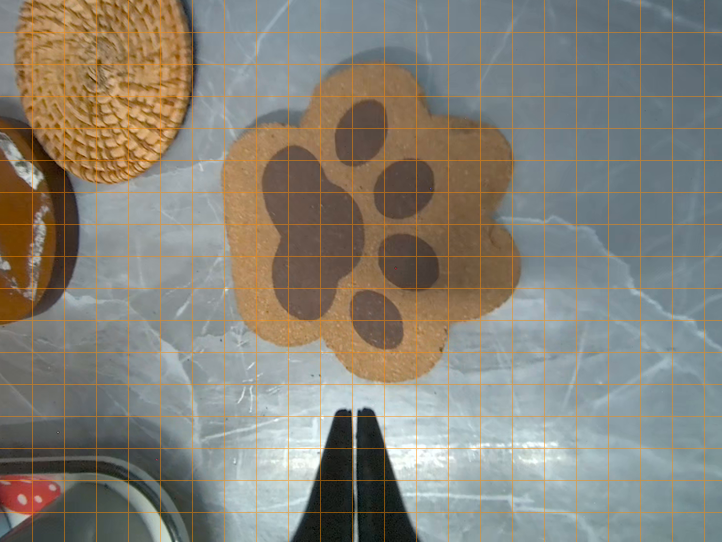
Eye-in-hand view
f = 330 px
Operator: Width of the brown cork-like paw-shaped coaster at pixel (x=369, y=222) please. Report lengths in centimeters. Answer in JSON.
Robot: {"answer_cm": 11}
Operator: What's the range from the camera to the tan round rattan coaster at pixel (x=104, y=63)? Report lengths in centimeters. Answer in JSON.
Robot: {"answer_cm": 16}
